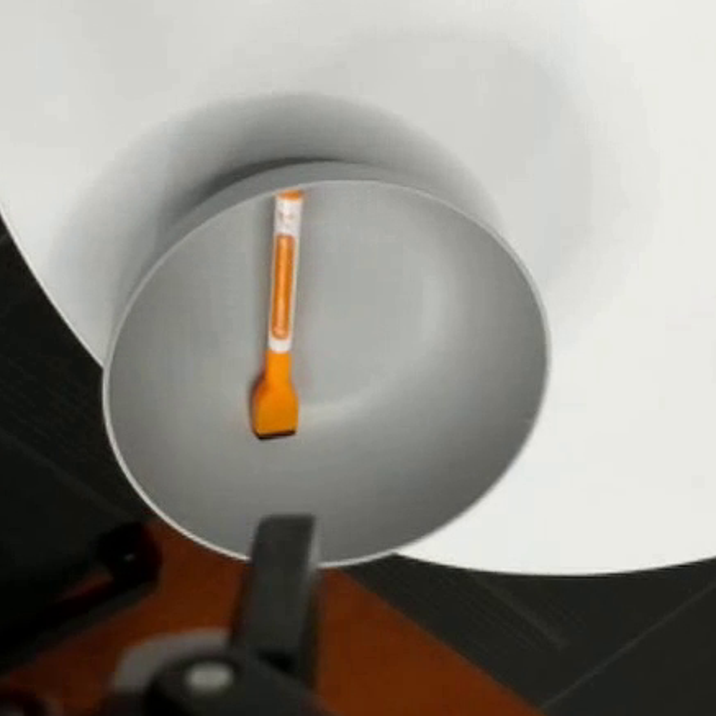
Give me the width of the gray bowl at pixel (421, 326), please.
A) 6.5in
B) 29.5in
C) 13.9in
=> A)
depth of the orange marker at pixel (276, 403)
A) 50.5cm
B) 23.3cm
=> A)
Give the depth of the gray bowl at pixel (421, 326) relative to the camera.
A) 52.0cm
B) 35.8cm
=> A)
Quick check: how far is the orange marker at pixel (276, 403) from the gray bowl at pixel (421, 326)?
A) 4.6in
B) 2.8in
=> B)
